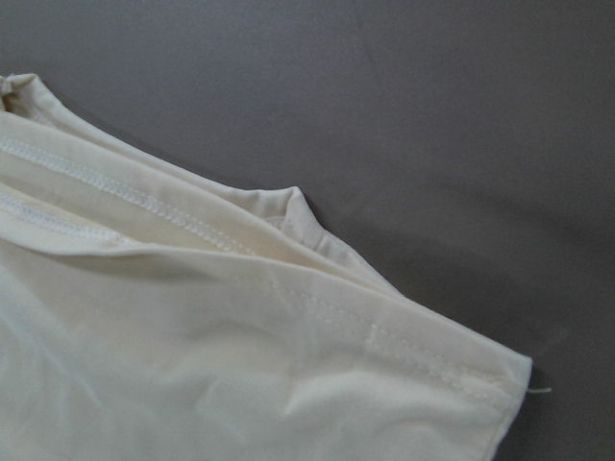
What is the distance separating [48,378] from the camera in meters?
0.218

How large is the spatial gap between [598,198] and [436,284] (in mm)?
60

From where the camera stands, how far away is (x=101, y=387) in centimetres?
20.5

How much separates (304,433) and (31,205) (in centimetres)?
17.0

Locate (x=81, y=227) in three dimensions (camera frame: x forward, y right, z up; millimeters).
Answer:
(210, -107, 1)

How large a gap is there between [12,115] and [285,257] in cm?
16.1

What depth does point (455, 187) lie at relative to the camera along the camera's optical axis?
16.2 cm

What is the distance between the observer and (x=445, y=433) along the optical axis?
15.9 centimetres

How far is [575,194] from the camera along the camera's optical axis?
0.150 m

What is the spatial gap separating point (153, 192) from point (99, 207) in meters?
0.031

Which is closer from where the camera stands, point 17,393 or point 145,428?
point 145,428

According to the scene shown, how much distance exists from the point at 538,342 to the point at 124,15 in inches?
8.75

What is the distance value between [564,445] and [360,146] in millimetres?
128

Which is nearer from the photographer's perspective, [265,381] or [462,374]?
[462,374]

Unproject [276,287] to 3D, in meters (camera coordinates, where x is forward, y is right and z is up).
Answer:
(0.177, -0.013, -0.023)

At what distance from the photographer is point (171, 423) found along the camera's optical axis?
19.6 centimetres

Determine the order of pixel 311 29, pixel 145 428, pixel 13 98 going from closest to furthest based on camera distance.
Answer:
1. pixel 311 29
2. pixel 145 428
3. pixel 13 98

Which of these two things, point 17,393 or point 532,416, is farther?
point 17,393

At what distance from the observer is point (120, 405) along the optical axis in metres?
0.203

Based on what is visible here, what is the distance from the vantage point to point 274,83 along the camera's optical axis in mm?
183

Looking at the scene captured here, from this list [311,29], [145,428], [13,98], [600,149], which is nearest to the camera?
[600,149]

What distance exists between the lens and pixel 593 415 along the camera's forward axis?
0.149 m

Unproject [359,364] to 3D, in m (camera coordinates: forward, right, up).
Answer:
(0.169, 0.020, -0.052)
